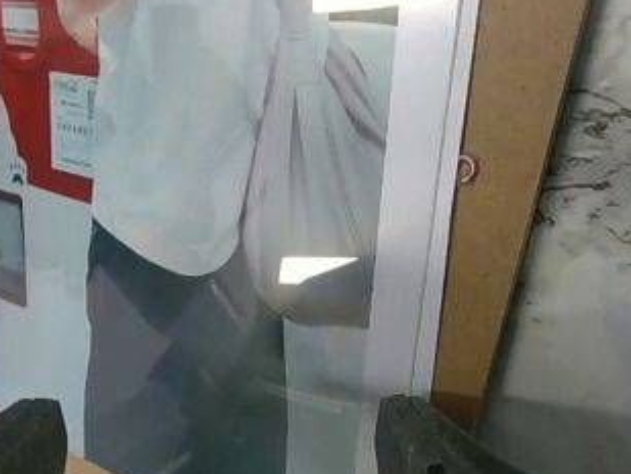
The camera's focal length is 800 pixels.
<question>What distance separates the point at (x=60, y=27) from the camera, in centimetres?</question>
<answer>18.2</answer>
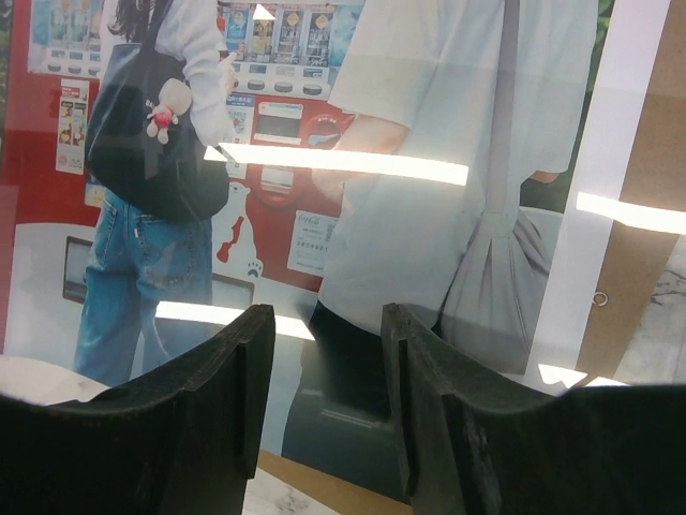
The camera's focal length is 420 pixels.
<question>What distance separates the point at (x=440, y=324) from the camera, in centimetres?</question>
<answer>15.1</answer>
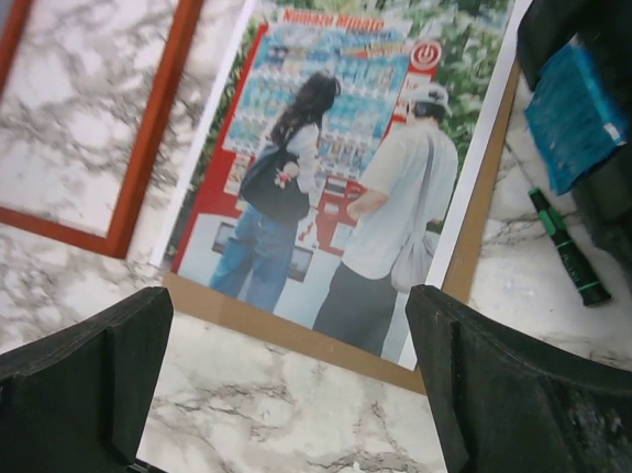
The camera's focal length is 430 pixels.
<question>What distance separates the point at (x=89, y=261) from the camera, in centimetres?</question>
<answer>50.9</answer>
